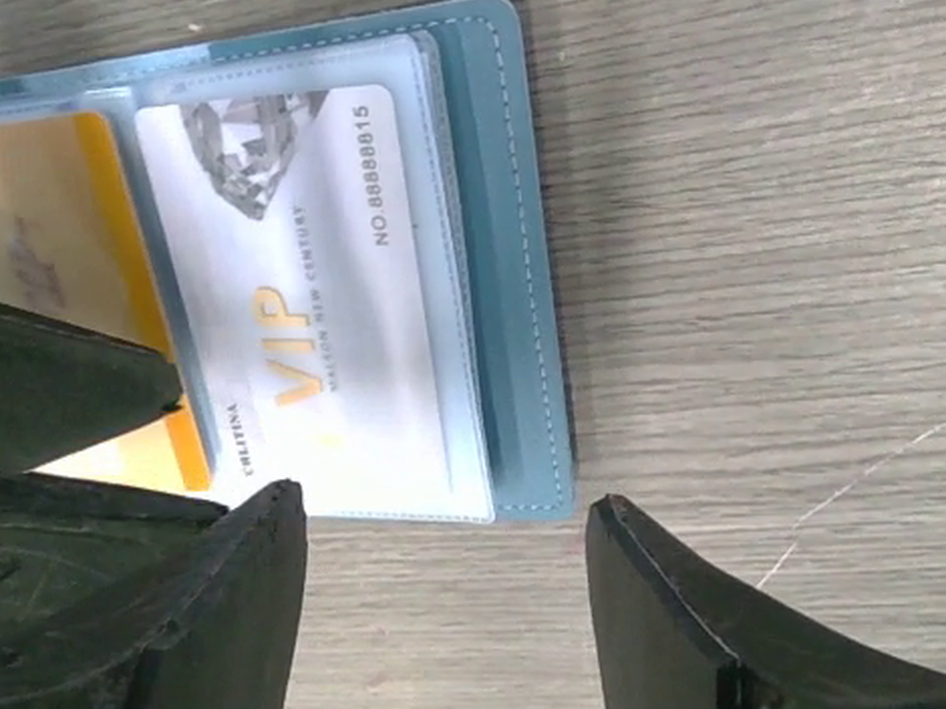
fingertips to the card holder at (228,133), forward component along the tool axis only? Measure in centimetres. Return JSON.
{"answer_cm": 6.1}

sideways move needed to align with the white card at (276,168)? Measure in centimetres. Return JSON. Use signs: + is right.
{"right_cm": -3.2}

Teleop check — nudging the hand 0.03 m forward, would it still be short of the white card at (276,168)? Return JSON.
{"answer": true}

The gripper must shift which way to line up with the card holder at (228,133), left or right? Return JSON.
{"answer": "left"}

